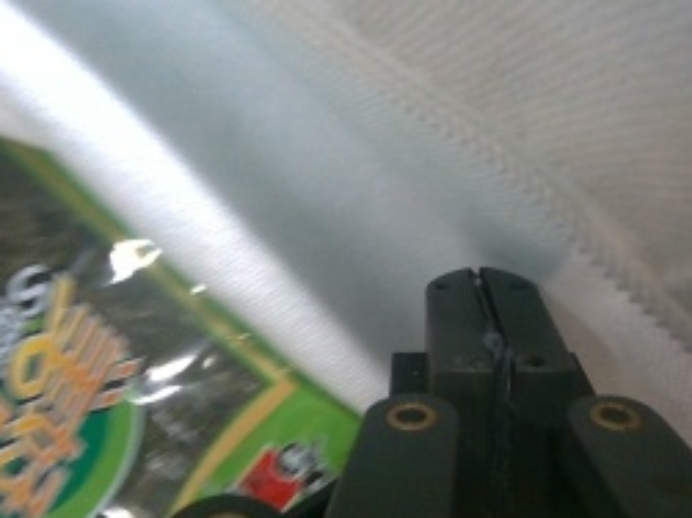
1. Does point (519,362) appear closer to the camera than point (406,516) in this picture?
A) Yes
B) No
B
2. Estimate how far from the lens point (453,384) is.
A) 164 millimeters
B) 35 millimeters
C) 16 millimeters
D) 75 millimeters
D
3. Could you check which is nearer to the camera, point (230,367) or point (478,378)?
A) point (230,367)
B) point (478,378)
B
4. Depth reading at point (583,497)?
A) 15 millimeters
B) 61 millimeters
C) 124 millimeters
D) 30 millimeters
B
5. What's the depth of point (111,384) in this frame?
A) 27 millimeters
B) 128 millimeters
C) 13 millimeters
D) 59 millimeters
B
